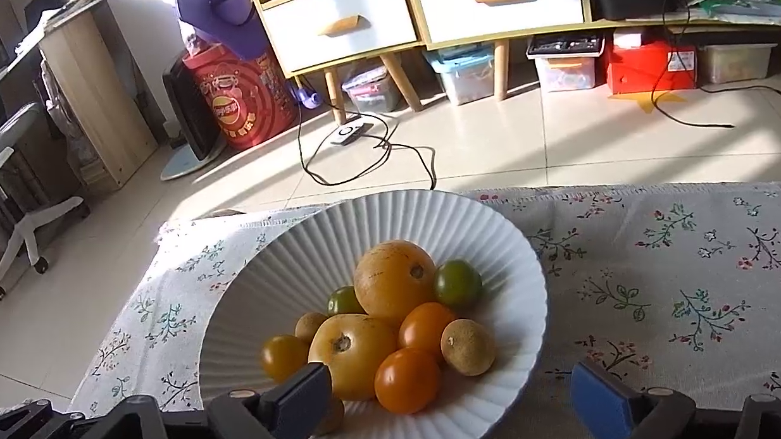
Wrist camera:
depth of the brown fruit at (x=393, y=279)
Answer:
251 millimeters
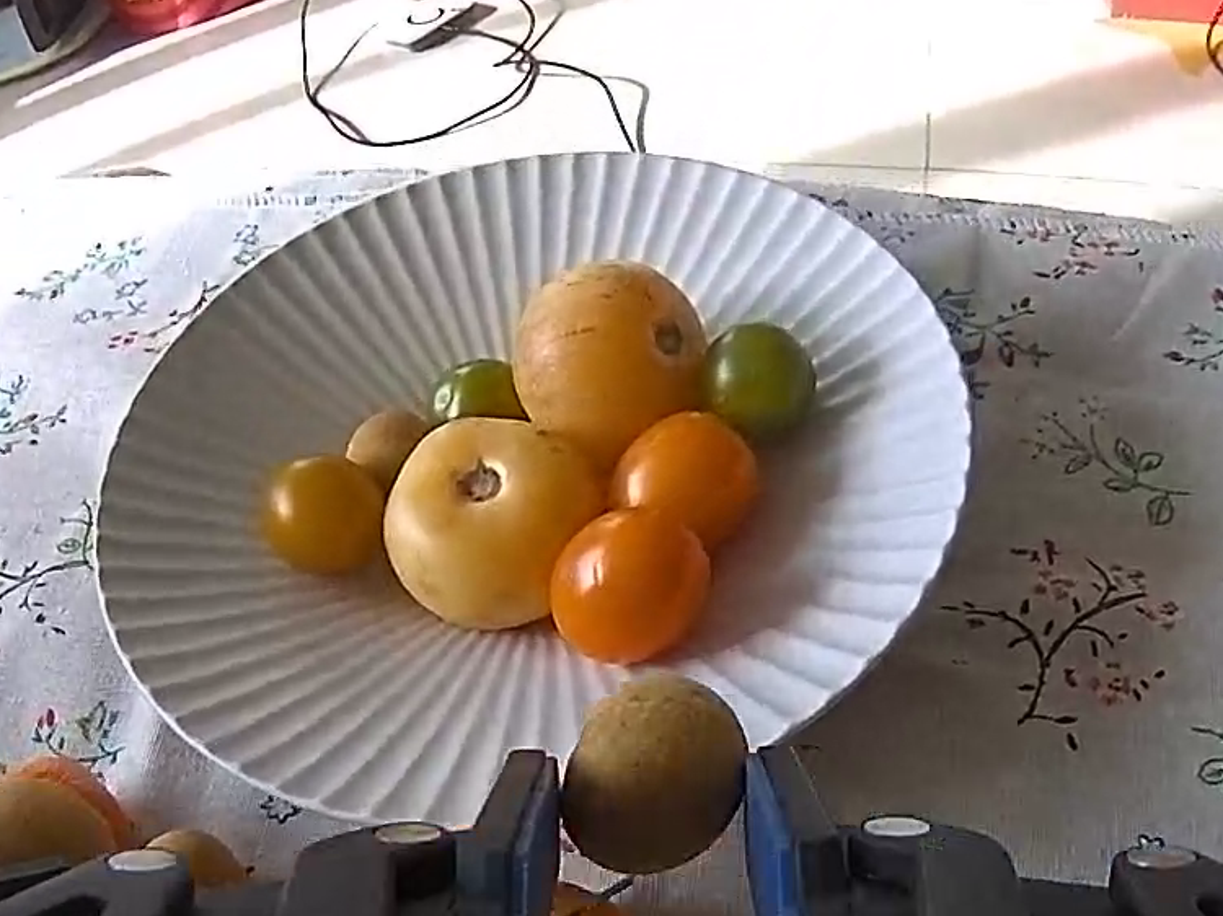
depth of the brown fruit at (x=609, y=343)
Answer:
273 millimeters
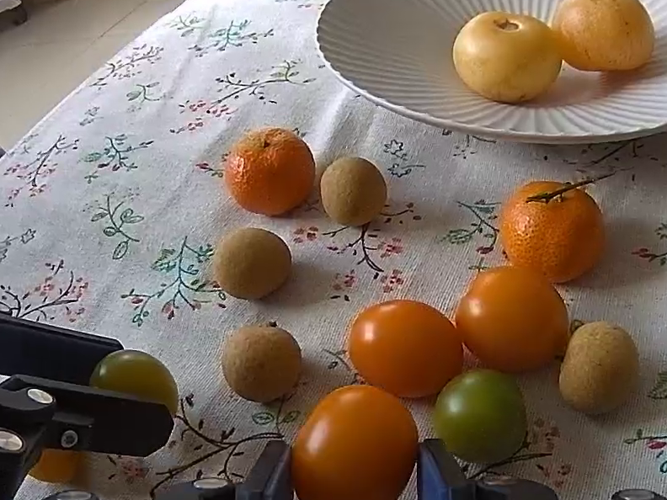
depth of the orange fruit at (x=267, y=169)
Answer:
243 millimeters
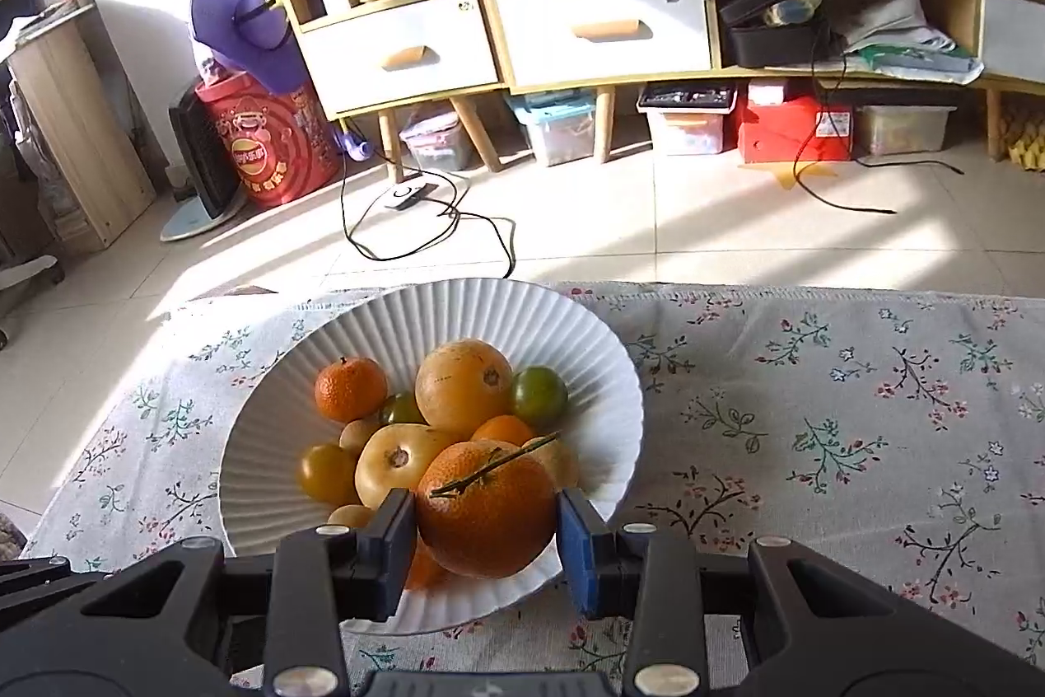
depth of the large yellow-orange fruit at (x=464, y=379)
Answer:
278 millimeters
